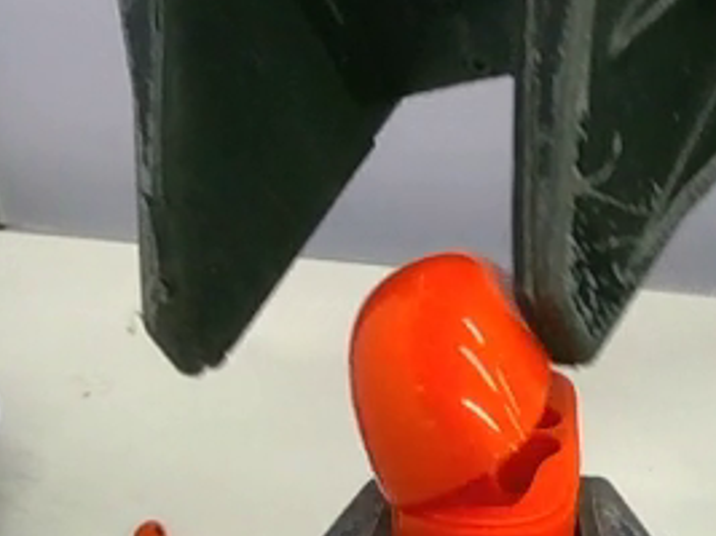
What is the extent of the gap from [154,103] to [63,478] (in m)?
0.489

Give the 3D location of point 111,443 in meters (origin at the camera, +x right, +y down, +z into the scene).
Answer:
(-0.143, 0.104, 0.634)

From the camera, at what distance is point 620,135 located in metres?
0.126

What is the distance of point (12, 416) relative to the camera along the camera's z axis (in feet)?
2.170

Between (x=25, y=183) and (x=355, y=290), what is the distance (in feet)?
1.101

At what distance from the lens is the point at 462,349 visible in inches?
4.24

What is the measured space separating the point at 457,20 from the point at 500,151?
0.613 m

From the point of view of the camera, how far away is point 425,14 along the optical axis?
0.195 metres

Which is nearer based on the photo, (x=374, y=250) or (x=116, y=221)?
(x=374, y=250)

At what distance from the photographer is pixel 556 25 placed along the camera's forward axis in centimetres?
11.9

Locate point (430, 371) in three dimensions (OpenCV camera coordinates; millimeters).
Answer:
(8, 11, 107)

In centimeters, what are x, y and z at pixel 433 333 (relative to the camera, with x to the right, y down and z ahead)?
(0.8, 0.7, 10.9)

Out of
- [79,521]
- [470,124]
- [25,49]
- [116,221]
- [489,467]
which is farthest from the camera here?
[116,221]

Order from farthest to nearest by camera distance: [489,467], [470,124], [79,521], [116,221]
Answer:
[116,221], [470,124], [79,521], [489,467]

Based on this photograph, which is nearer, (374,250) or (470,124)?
(470,124)

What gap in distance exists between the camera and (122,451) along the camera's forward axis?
2.053ft

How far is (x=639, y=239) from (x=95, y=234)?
2.800 feet

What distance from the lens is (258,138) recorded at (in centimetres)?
17.8

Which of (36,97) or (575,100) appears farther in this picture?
(36,97)

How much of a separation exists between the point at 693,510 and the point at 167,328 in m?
0.459

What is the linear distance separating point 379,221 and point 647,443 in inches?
12.94

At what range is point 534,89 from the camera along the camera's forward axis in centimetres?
12.0

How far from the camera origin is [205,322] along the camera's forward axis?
16.4 cm
